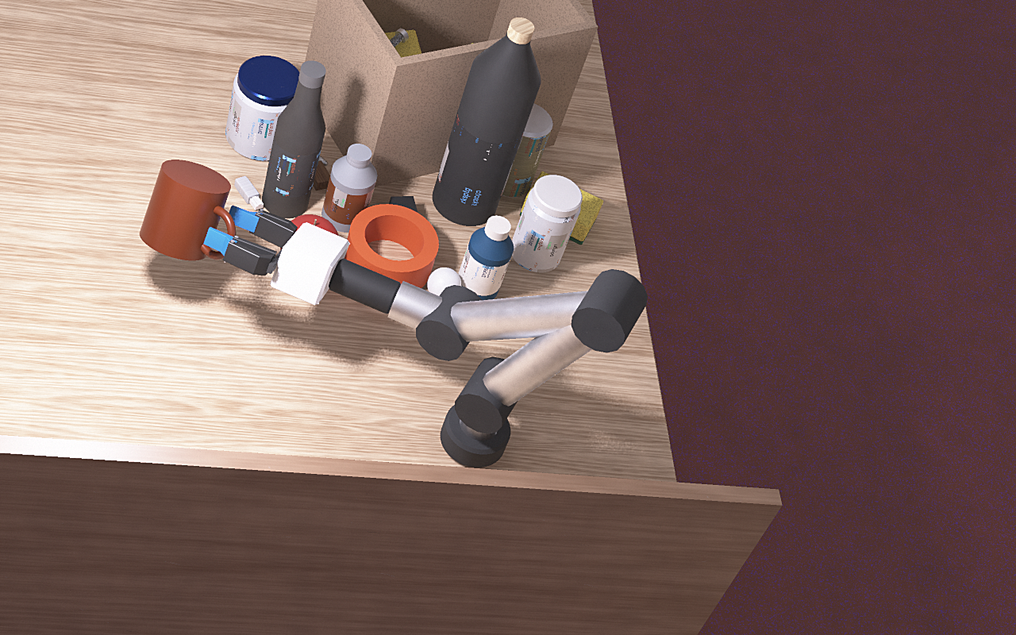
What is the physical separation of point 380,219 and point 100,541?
0.615 meters

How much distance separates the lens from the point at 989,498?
3.040m

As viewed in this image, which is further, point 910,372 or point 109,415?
point 910,372

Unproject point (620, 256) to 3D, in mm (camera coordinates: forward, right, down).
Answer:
(2301, 150, -81)

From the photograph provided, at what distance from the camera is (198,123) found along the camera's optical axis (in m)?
2.267

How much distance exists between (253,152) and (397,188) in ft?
0.636

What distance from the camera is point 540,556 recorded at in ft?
6.021

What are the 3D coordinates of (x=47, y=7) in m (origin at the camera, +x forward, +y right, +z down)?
(2.336, -0.624, -0.420)

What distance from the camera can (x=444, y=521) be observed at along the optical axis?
1767 mm

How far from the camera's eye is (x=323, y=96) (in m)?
2.302

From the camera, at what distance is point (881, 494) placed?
2985 millimetres

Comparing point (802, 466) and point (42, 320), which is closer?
point (42, 320)

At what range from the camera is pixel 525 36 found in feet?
6.758

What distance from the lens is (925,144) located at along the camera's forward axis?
363.1cm

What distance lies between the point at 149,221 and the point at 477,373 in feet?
1.352

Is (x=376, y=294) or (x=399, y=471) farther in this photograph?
(x=376, y=294)

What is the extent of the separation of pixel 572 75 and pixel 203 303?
0.591 m
